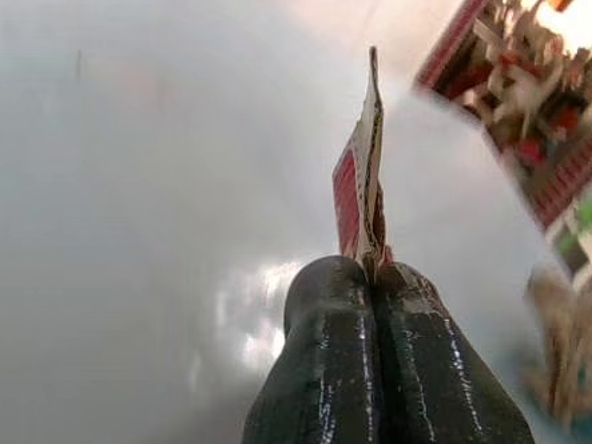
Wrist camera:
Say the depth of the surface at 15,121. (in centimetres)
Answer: The camera is 22.5 cm from the surface at 15,121.
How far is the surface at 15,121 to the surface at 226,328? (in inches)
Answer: Roughly 4.8 in.
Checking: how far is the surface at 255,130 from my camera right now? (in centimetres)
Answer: Around 33.8 cm.
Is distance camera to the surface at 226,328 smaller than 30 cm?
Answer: yes
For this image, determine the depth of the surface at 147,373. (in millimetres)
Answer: 161 mm from the camera.
